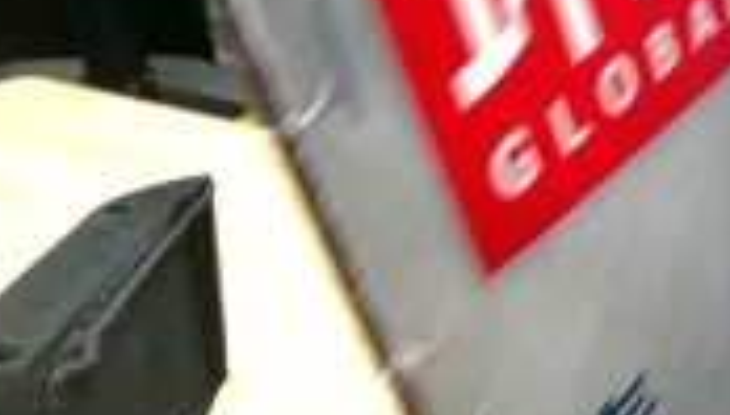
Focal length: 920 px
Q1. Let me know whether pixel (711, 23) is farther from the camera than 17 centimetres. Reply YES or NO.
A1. NO.

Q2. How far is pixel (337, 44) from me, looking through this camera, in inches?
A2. The camera is 3.4 inches from pixel (337, 44).

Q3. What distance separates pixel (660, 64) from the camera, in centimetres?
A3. Looks like 11.3 centimetres.

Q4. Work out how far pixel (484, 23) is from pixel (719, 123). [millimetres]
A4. Estimated: 47 millimetres.

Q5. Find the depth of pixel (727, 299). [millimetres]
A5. It's about 128 millimetres away.

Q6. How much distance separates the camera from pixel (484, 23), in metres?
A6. Roughly 0.095 metres from the viewpoint.

